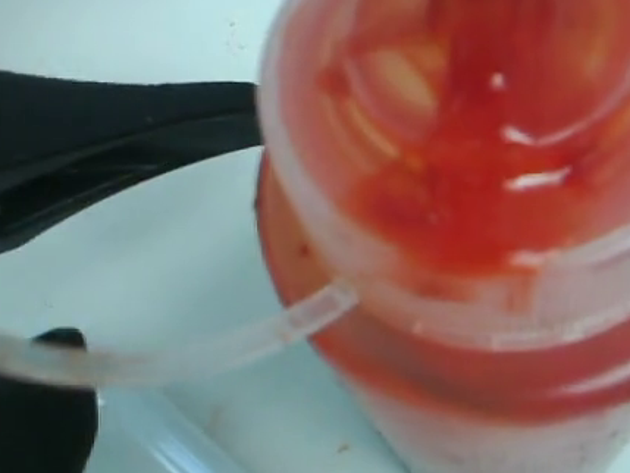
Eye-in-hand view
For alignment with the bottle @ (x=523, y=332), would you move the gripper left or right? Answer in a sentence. The answer is right.
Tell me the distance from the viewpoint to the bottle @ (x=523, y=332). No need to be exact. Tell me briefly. 8 cm, roughly.
